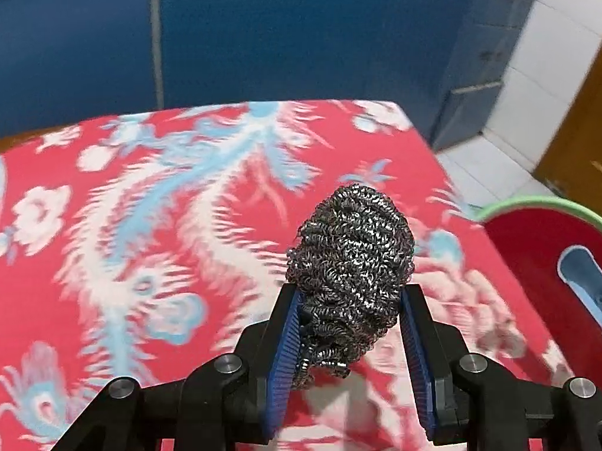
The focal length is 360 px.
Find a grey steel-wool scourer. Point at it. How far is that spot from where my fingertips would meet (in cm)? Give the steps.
Where the fingertips would meet: pixel (353, 294), depth ≈ 13.1 cm
Grey steel-wool scourer: pixel (354, 254), depth ≈ 11.0 cm
Forward = object depth − fingertip depth = 11.0 − 13.1 = -2.1 cm
Right of the fingertips ≈ 0.0 cm
Down from the fingertips ≈ -1.8 cm
Total distance = √(forward² + right² + down²) = √((-2.1)² + 0.0² + (-1.8)²) = 2.8 cm
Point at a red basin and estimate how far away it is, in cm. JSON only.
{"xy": [528, 245], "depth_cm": 41.3}
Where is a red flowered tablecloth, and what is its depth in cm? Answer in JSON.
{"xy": [68, 269], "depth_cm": 18.7}
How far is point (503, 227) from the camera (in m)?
0.387
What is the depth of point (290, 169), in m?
0.295
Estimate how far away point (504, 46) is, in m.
1.151
